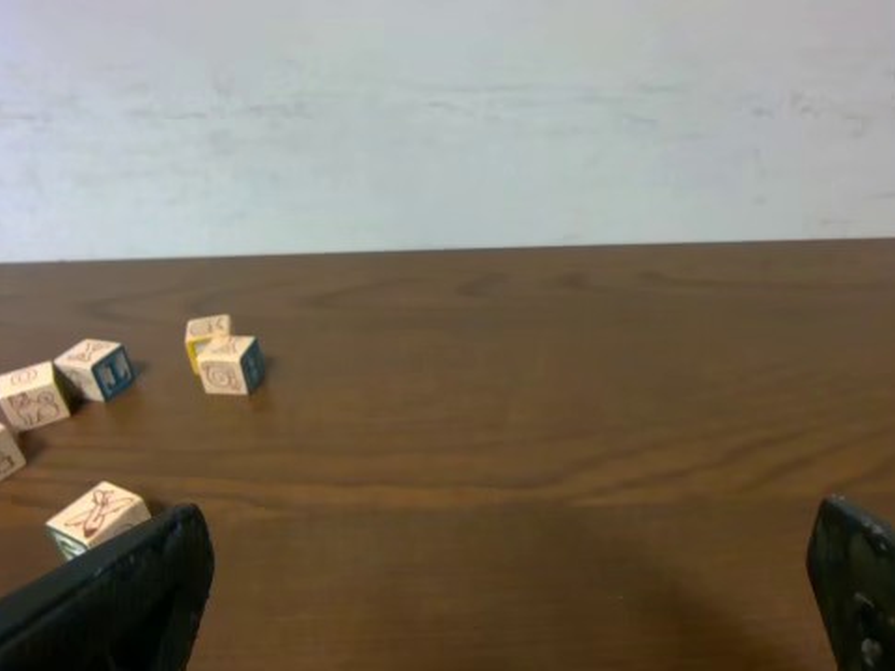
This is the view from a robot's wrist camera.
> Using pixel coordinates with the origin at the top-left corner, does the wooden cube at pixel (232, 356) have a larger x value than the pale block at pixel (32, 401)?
Yes.
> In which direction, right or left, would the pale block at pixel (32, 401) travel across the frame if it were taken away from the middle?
Left.
